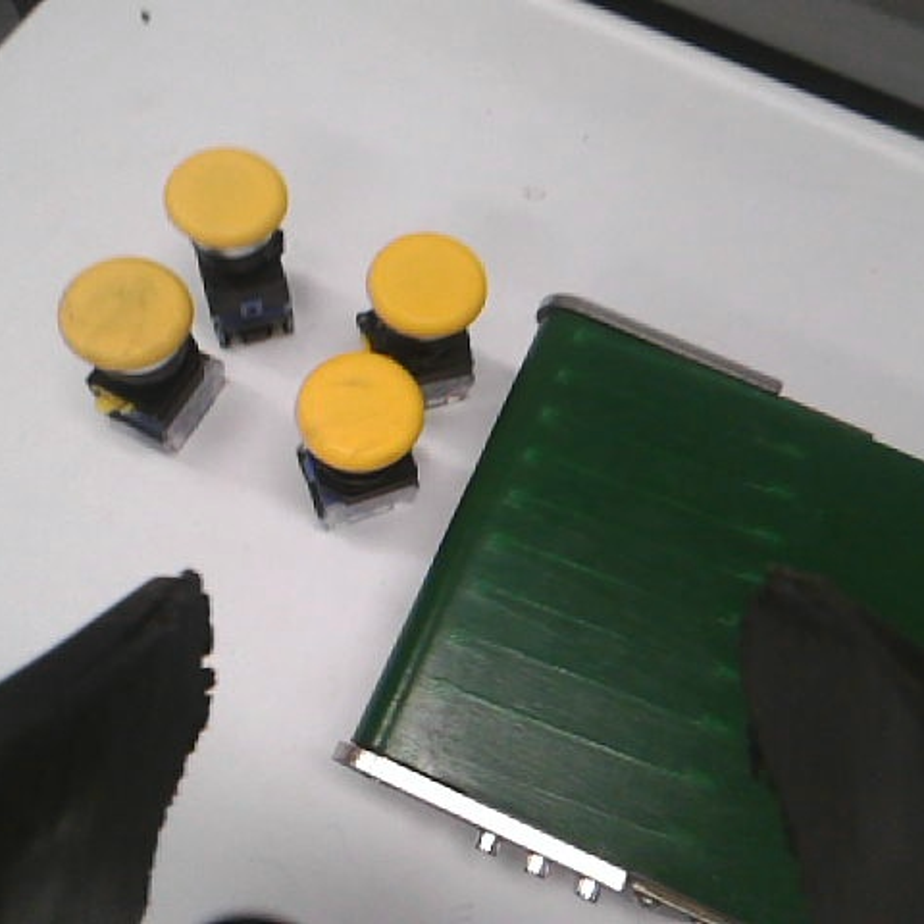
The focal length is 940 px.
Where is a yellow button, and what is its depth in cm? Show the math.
Position in the image: (359, 403)
Edges: (297, 412), (422, 412)
Apparent span = 422 - 297 = 125 px
Real span ≈ 3.7 cm
Distance = focal length × real span / apparent span = 940 × 3.7 / 125 = 27.8 cm
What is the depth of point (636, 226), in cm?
40.7
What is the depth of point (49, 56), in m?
0.409
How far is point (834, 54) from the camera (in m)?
0.438
